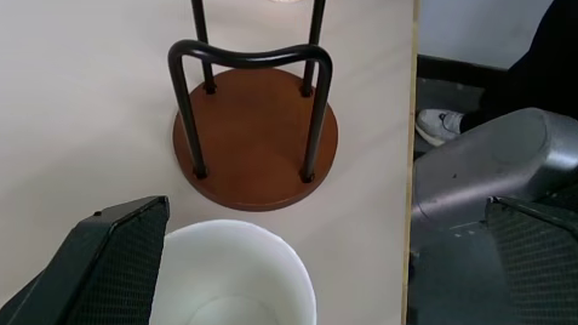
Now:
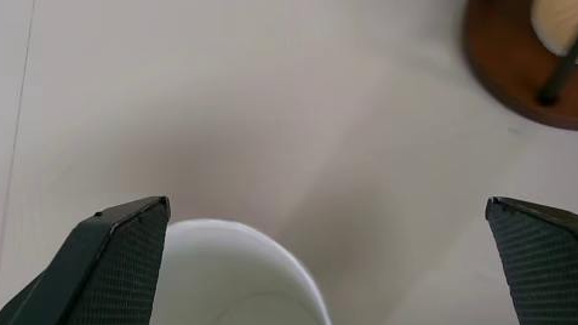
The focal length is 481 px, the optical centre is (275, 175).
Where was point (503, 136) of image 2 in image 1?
[175, 188]
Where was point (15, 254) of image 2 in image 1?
out of view
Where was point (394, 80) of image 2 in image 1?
[128, 123]
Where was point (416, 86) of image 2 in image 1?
[140, 133]
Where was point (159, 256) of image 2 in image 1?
on the gripper
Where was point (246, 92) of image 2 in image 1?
[26, 92]
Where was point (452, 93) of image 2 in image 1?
[160, 147]
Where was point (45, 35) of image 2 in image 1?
out of view
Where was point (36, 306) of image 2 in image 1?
on the gripper
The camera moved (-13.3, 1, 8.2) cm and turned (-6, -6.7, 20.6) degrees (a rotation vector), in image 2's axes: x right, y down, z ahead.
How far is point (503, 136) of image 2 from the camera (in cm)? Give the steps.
In image 1: (175, 188)
Lens distortion: small
Without the rotation = (175, 188) rotated by (6, 6.7, -20.6) degrees = (233, 163)
Shift in x = 233 − 503 = -270 px
Pixels from centre = 233 − 275 = -42 px
Depth = (focal length × move right − pixels from centre × move ahead) ÷ shift = (481 × (-13.3) − (-42) × 8.2) ÷ (-270) = (-6397.3 − (-344.4)) ÷ (-270) = -6052.9 ÷ (-270) = 22.4 cm
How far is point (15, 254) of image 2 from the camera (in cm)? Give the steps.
In image 1: out of view, so can't triangulate
Depth by eye ≈ 26.4 cm
